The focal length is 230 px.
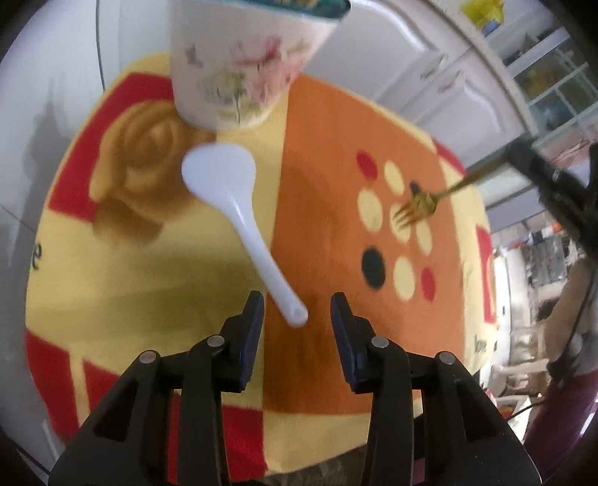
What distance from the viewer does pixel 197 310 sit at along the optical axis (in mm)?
123

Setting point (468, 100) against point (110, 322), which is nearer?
point (110, 322)

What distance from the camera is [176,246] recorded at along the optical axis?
0.421 feet

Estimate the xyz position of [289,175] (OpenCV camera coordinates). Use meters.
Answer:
(-0.005, -0.054, 0.176)

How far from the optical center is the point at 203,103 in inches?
5.09

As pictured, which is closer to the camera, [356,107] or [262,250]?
[262,250]

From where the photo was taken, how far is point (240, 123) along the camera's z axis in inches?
6.23

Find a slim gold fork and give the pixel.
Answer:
(419, 209)

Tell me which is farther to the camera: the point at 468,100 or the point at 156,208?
the point at 468,100

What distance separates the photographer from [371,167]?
0.22 m

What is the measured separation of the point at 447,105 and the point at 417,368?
0.73 metres

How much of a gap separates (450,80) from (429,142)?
1.107 feet

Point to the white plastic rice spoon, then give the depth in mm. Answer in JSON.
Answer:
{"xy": [232, 209], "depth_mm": 148}

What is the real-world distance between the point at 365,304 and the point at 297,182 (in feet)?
0.36

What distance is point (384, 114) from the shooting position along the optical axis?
0.899 ft

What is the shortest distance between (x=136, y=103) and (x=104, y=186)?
0.291 ft

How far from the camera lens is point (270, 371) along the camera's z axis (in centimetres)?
12.8

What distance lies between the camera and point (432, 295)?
0.680 ft

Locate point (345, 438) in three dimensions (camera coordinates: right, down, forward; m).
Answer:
(0.039, 0.152, 0.130)
